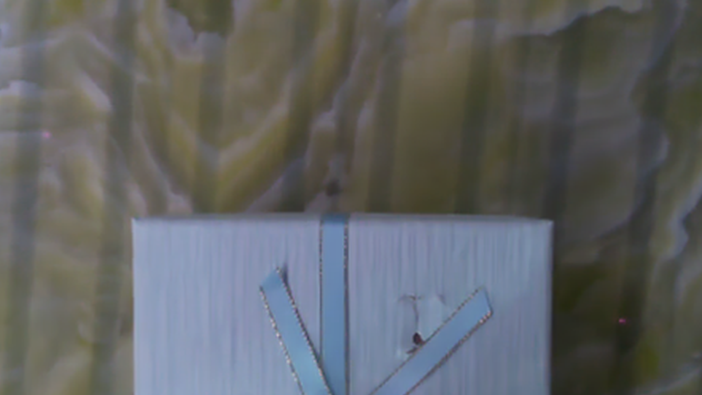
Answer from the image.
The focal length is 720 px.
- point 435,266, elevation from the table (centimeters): 8.0
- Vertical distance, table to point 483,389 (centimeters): 8.6
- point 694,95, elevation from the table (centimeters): 0.0
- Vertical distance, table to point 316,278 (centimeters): 7.6
